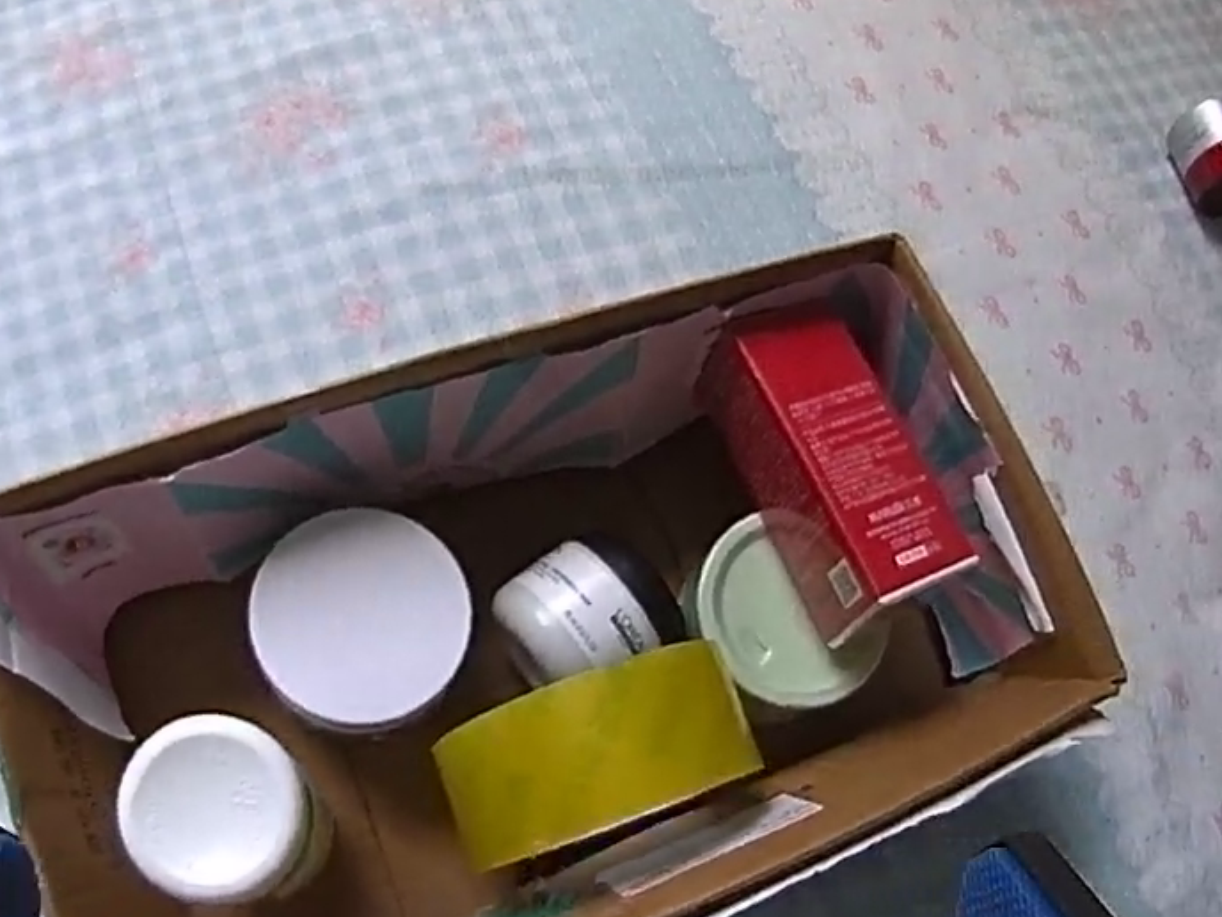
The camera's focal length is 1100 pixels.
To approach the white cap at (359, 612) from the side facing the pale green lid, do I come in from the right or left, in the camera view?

Right

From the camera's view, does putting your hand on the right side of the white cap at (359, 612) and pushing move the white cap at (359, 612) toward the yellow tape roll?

No

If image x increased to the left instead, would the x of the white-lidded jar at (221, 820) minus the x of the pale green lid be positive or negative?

Positive

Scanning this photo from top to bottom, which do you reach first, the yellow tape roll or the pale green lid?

The pale green lid

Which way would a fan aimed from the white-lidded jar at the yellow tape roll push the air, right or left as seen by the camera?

Right

